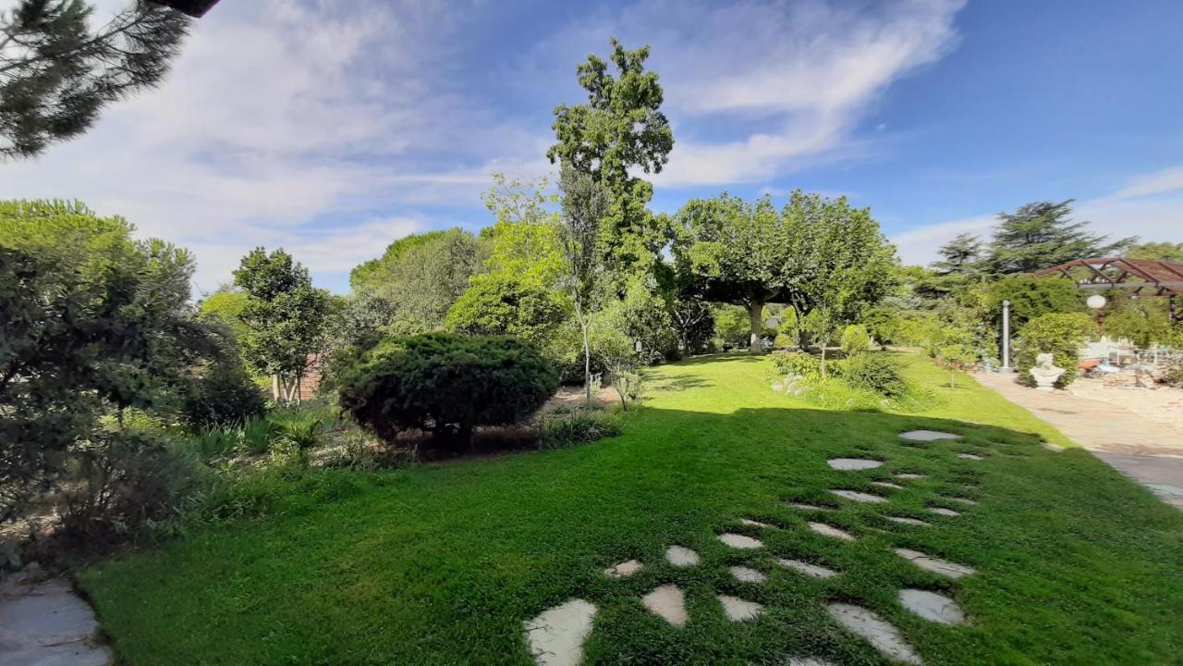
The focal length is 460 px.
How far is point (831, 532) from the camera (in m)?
3.297
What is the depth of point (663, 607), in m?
2.383
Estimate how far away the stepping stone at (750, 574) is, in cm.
266.1
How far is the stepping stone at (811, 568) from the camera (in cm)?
272.9
